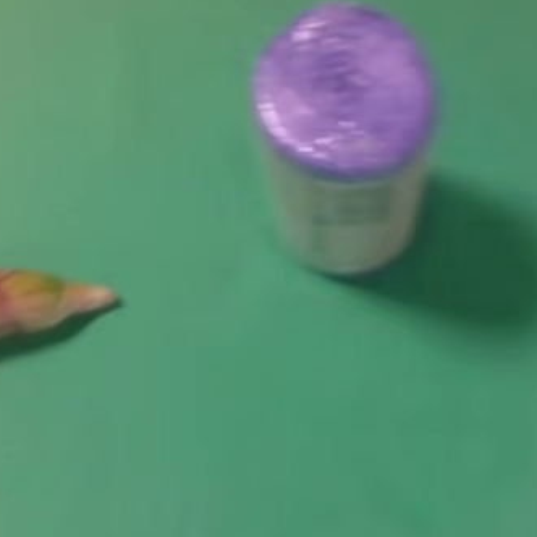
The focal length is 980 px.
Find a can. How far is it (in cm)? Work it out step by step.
Position in the image: (342, 88)
Endpoints: (264, 155), (434, 120)
Span in the image = sqrt((434 - 264)**2 + (155 - 120)**2) = 174 px
Actual span ~ 5.9 cm
Depth = focal length * actual span / span in the image = 980 * 5.9 / 174 = 33.2 cm
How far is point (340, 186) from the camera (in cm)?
33.9
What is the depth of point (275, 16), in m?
0.472
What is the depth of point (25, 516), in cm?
41.9
